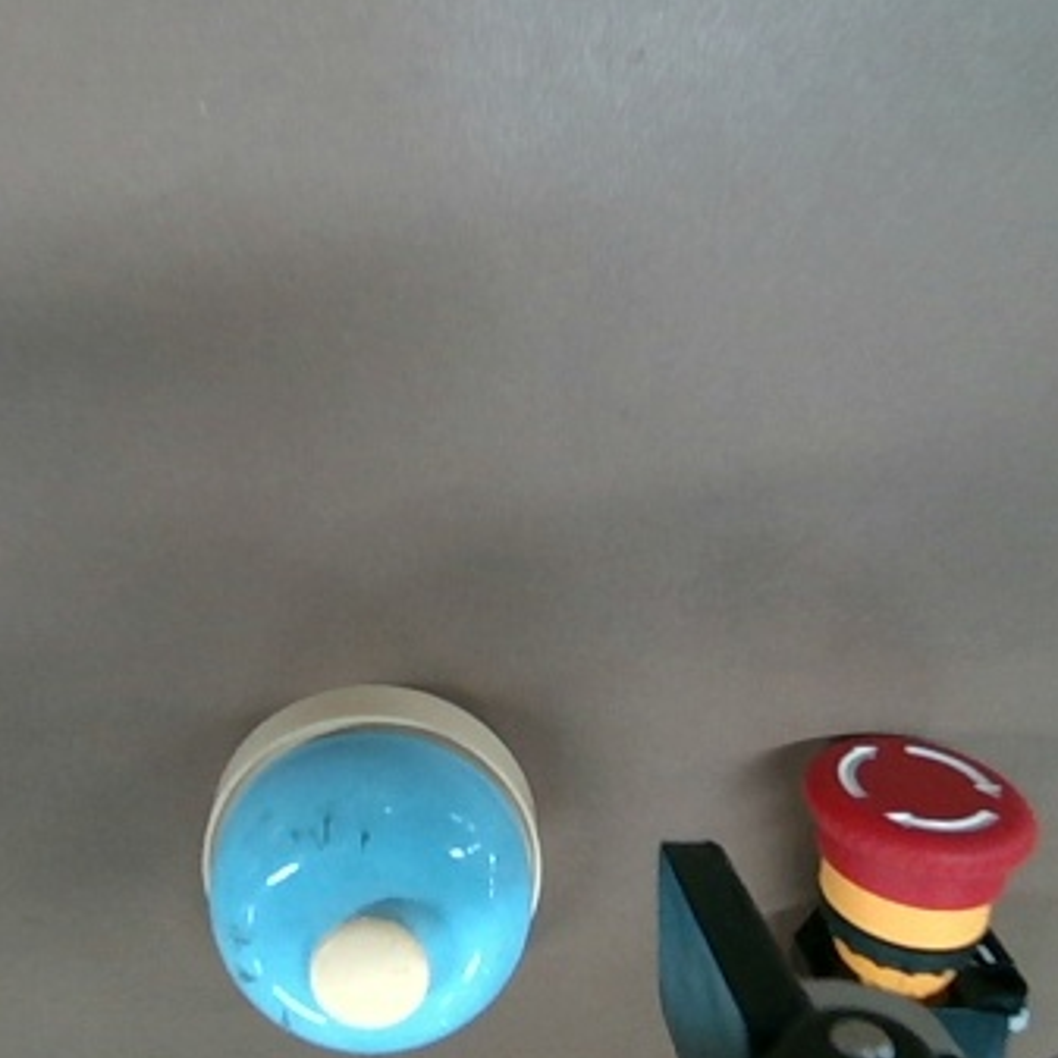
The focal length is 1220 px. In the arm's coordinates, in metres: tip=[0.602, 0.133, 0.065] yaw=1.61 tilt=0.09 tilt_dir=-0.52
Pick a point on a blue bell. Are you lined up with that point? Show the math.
Blue bell: at (368, 868)
Spot straight below the gripper: (337, 666)
Offset right in the picture ~ 0.007 m
Offset up in the picture ~ -0.021 m
Picture right, in the arm's axes = (cos(yaw), sin(yaw)) = (cos(1.61), sin(1.61)) = (-0.039, 0.999)
Picture up, in the arm's axes = (-sin(yaw), cos(yaw)) = (-0.999, -0.039)
Move = offset right * picture right + offset up * picture up = 0.007 * (-0.039, 0.999) + (-0.021) * (-0.999, -0.039) = (0.021, 0.008) m
Target = tip + move = (0.602, 0.133) + (0.021, 0.008) = (0.623, 0.141) m
Distance to move = sqrt(0.021**2 + 0.008**2) = 0.022 m
Lined up (within 0.02 m)? 0.022 >= 0.02, so no
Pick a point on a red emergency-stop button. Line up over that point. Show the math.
Red emergency-stop button: at (915, 846)
Spot straight below the gripper: (337, 666)
Offset right in the picture ~ 0.098 m
Offset up in the picture ~ -0.020 m
Picture right, in the arm's axes = (cos(yaw), sin(yaw)) = (cos(1.61), sin(1.61)) = (-0.039, 0.999)
Picture up, in the arm's axes = (-sin(yaw), cos(yaw)) = (-0.999, -0.039)
Move = offset right * picture right + offset up * picture up = 0.098 * (-0.039, 0.999) + (-0.020) * (-0.999, -0.039) = (0.016, 0.099) m
Target = tip + move = (0.602, 0.133) + (0.016, 0.099) = (0.618, 0.232) m
Distance to move = sqrt(0.016**2 + 0.099**2) = 0.100 m
Already lined up (within 0.02 m)? 0.100 >= 0.02, so no
